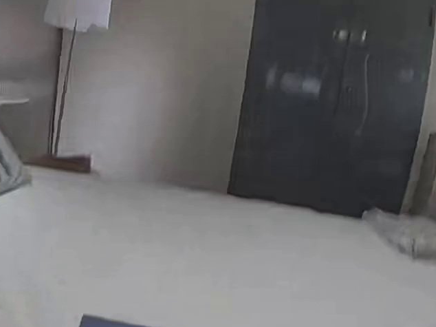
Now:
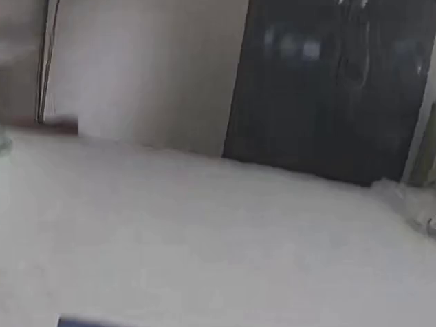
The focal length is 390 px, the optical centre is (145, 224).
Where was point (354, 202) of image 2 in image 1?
[343, 229]
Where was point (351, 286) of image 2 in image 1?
[333, 298]
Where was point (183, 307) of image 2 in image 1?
[184, 311]
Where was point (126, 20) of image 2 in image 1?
[135, 64]
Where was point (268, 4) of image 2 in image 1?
[269, 46]
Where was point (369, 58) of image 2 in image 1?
[366, 94]
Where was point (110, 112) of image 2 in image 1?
[120, 151]
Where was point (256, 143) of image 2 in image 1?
[259, 179]
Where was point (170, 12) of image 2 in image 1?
[176, 55]
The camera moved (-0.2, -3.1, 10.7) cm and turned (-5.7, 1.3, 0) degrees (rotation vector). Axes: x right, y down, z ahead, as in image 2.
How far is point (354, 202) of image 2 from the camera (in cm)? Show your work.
Same point in image 1: (343, 229)
Lens distortion: too large to triangulate
Estimated depth: about 101.7 cm
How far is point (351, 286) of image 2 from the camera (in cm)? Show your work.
Same point in image 1: (333, 298)
Lens distortion: too large to triangulate
Estimated depth: about 58.7 cm
